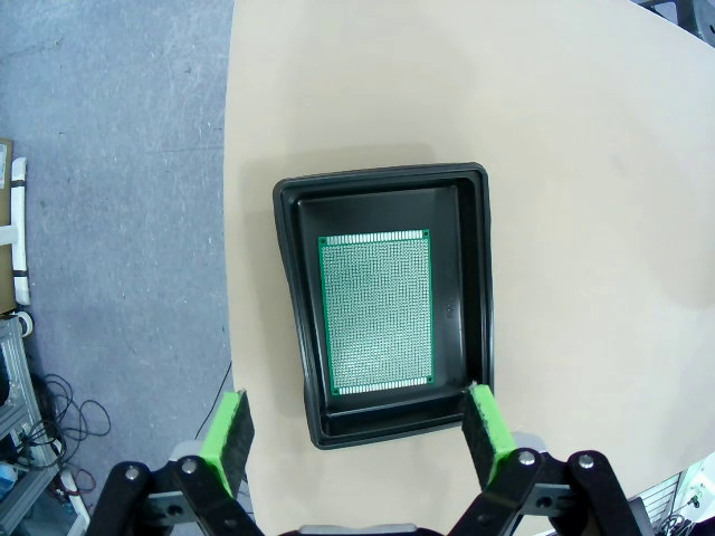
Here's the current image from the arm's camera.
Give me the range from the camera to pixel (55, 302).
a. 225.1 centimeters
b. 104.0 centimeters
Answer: b.
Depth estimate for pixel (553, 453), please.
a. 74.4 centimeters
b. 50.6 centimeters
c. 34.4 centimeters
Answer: c.
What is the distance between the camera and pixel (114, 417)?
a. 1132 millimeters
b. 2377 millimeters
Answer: a.
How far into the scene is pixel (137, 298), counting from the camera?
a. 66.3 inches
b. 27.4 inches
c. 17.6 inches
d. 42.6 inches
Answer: d.
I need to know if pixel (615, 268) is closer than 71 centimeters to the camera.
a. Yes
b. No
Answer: a.
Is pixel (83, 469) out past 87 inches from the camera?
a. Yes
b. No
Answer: b.
